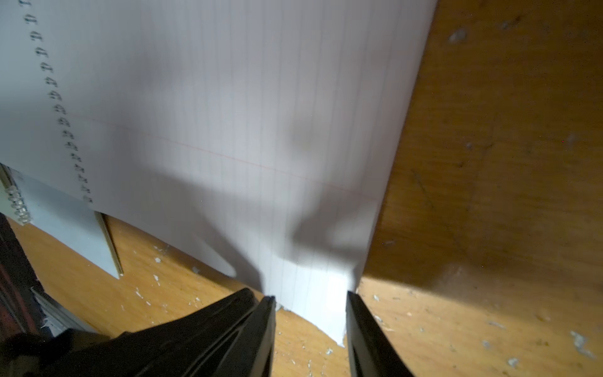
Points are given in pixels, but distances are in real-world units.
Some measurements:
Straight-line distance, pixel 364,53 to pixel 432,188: 5 centimeters.
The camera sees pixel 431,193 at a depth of 8 centimeters.
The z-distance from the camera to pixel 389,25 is 7 centimeters.
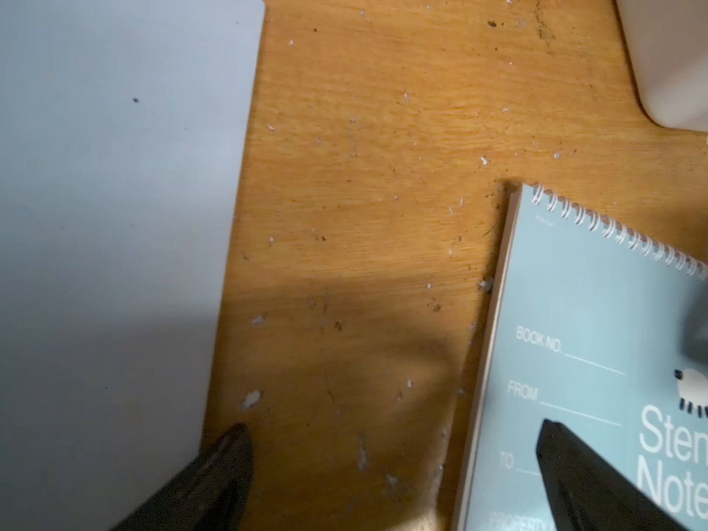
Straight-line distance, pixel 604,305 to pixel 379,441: 12 centimeters.
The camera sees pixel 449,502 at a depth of 11 centimeters.
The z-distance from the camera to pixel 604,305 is 13 centimeters.
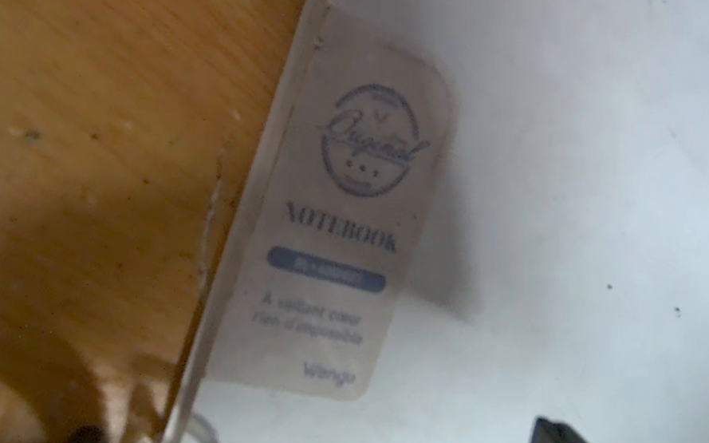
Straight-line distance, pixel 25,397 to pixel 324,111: 7 centimeters.
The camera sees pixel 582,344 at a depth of 14 centimeters.
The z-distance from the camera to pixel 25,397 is 9 centimeters.
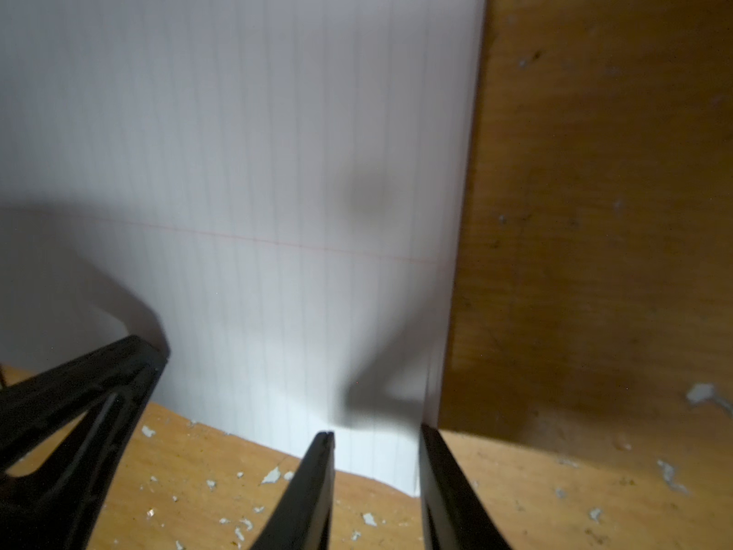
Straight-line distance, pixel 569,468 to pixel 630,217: 7 centimeters.
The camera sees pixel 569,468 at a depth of 9 centimeters.
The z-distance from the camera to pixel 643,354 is 8 centimeters.
